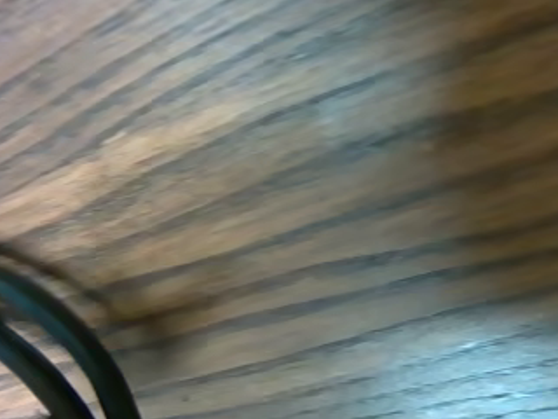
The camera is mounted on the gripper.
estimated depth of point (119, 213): 3.9 inches
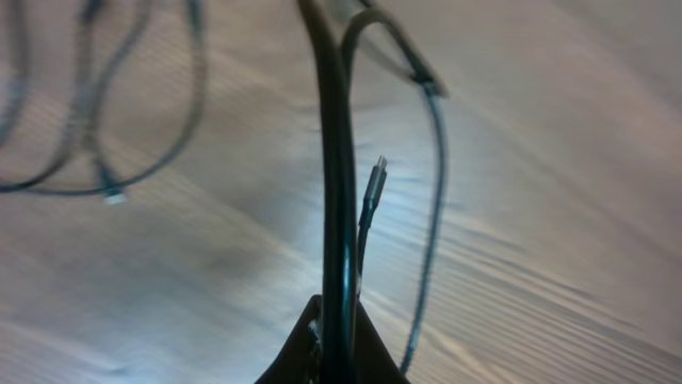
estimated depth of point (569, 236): 14.8 inches
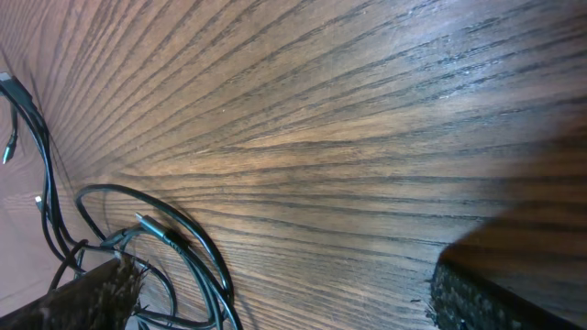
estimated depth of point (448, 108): 3.1 inches
